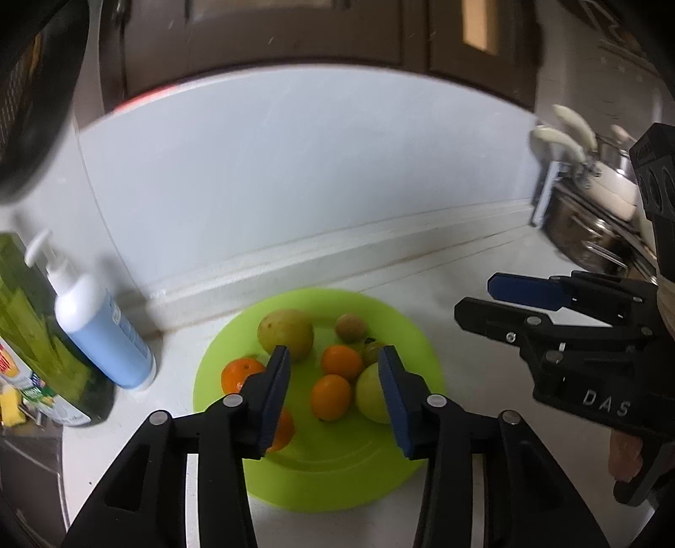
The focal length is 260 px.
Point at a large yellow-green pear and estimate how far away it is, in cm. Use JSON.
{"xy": [287, 333], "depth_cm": 21.3}
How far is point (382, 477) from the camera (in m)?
0.149
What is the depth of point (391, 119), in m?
0.231
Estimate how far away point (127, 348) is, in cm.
17.9
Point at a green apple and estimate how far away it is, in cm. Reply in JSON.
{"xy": [371, 392], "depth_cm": 17.5}
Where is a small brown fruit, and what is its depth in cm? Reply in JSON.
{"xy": [350, 327], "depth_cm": 24.0}
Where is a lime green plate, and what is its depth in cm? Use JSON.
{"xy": [338, 472], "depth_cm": 15.8}
